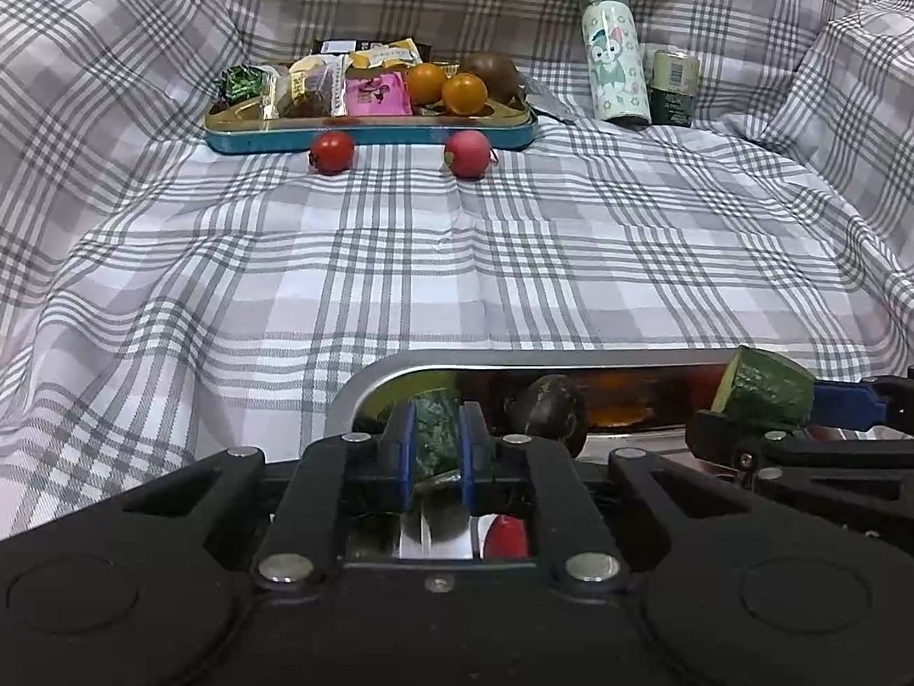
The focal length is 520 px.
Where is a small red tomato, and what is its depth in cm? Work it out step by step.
Location: (332, 152)
Edge pixels: (309, 153), (354, 153)
Apparent size = 354 - 309 = 45 px
Physical size: about 3.5 cm
Distance from the camera = focal length * physical size / apparent size = 520 * 3.5 / 45 = 40.4 cm
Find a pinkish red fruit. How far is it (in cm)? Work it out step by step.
Location: (468, 153)
Edge pixels: (469, 130), (469, 180)
Apparent size = 180 - 130 = 50 px
Physical size: about 3.9 cm
Distance from the camera = focal length * physical size / apparent size = 520 * 3.9 / 50 = 40.6 cm
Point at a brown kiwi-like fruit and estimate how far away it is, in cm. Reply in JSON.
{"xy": [492, 75], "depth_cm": 45.9}
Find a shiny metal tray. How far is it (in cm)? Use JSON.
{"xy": [367, 389], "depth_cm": 21.4}
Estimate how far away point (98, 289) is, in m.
0.251
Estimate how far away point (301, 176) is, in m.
0.383
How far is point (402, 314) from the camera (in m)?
0.270
